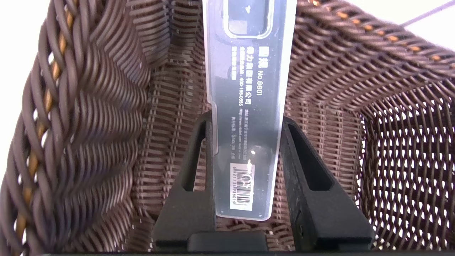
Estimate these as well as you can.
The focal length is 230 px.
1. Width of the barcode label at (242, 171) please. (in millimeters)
18 millimeters
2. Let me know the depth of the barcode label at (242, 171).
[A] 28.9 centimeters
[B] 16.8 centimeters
B
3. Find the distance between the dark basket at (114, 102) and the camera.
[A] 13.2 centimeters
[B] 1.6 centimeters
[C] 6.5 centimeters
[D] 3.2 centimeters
A
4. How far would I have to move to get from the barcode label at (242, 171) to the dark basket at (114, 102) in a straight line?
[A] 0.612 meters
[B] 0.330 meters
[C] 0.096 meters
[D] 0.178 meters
C
